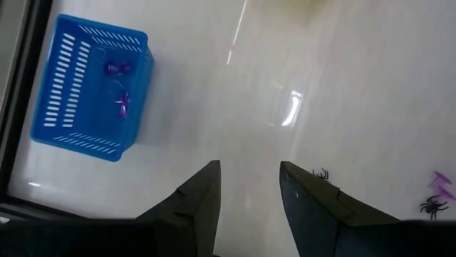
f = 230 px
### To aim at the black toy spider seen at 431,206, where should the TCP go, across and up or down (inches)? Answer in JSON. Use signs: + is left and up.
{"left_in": -10.0, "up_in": -5.6}

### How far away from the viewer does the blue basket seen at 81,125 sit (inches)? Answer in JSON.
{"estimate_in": 12.5}

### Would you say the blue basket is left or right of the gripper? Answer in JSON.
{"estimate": "left"}

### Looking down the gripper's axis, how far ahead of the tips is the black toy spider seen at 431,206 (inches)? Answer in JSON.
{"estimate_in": 6.0}

